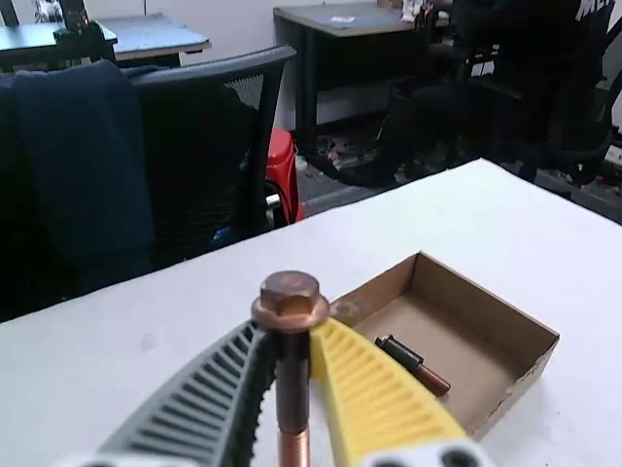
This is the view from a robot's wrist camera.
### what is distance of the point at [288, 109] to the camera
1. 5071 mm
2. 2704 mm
2

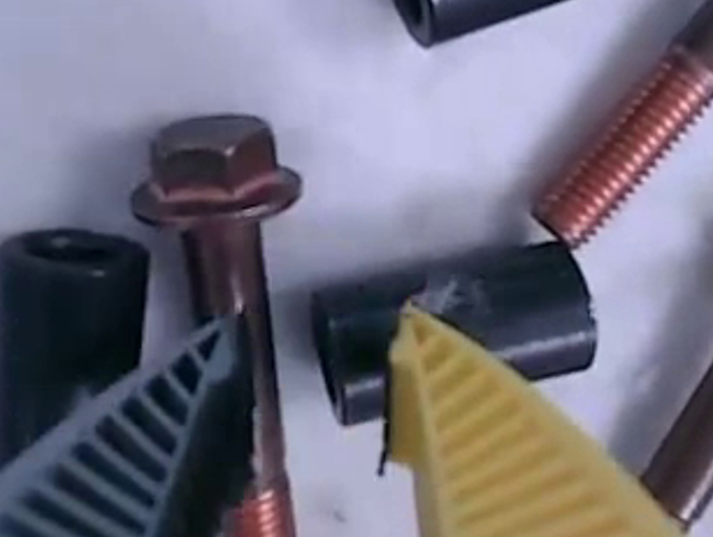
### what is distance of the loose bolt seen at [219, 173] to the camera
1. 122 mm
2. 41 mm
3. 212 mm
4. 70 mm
1

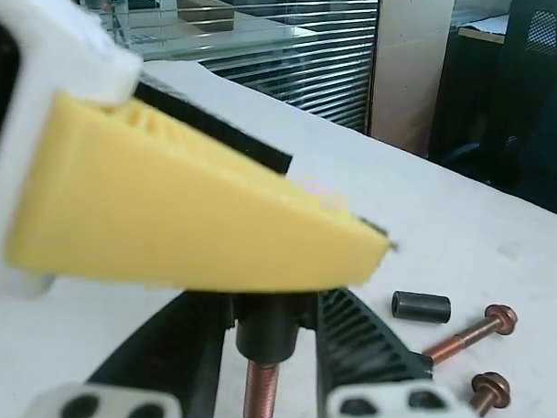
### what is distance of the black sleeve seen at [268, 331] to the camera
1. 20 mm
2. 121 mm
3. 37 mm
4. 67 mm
2

